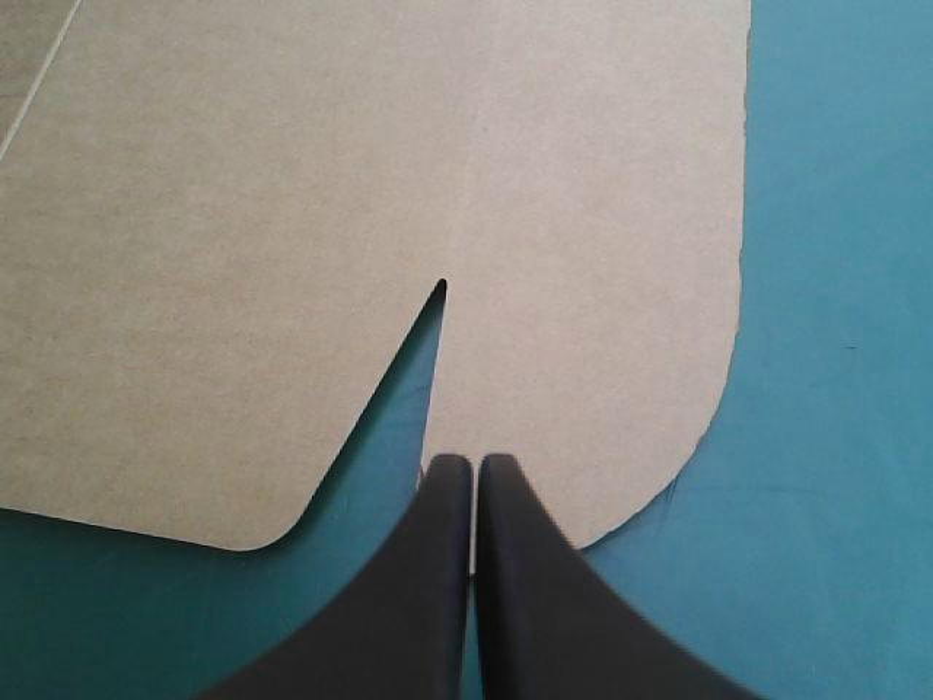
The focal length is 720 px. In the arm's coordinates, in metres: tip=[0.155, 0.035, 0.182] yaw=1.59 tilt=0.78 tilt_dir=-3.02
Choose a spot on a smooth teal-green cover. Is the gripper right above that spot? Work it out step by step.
Smooth teal-green cover: at (782, 560)
Going straight down, the gripper lands at: (497, 560)
Error right in the picture ≈ 0.083 m
Error up in the picture ≈ 0.001 m
Picture right, in the arm's axes = (cos(yaw), sin(yaw)) = (cos(1.59), sin(1.59)) = (-0.019, 1.000)
Picture up, in the arm's axes = (-sin(yaw), cos(yaw)) = (-1.000, -0.019)
Move = error right · picture right + error up · picture up = 0.083 · (-0.019, 1.000) + 0.001 · (-1.000, -0.019) = (-0.003, 0.083) m
Goal = tip + move = (0.155, 0.035) + (-0.003, 0.083) = (0.152, 0.118) m
Distance to move = √((-0.003)² + 0.083²) = 0.083 m
Lined up (within 0.02 m)? 0.083 ≥ 0.02, so no
